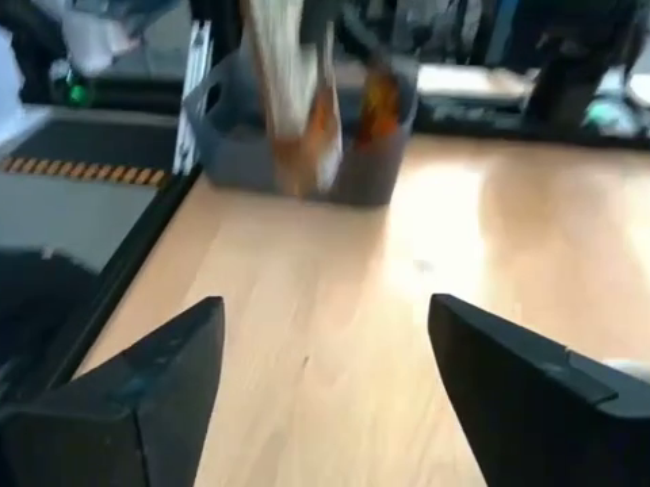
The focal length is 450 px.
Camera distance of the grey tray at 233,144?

About 15 inches.

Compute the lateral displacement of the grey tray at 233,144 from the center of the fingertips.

Left by 2 inches.

